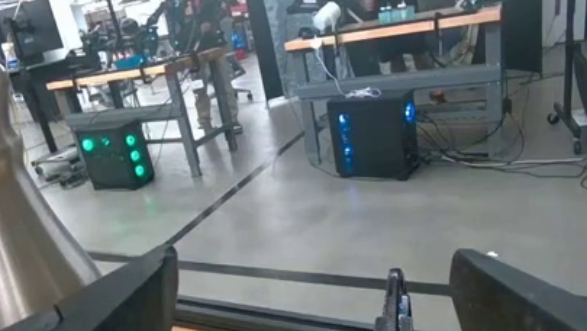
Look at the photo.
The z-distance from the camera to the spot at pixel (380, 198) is 2.54 m.
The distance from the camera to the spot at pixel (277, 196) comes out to 2.78 m.
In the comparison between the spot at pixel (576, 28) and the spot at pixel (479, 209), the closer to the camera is the spot at pixel (479, 209).
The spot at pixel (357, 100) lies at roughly 2.64 m from the camera.
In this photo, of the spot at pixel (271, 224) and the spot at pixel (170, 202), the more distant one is the spot at pixel (170, 202).
